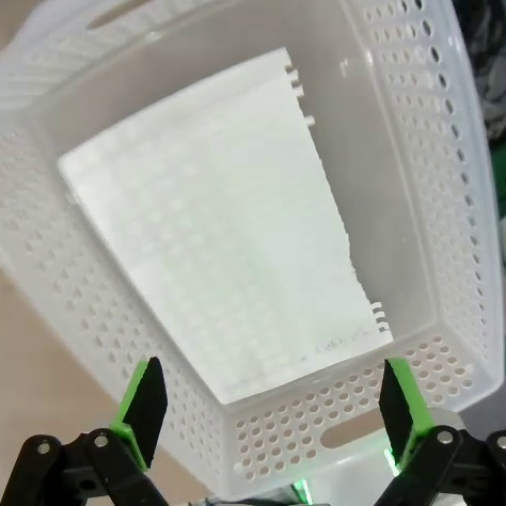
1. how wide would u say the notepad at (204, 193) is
Roughly 13.5 centimetres
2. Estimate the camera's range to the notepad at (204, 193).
Roughly 21.2 centimetres
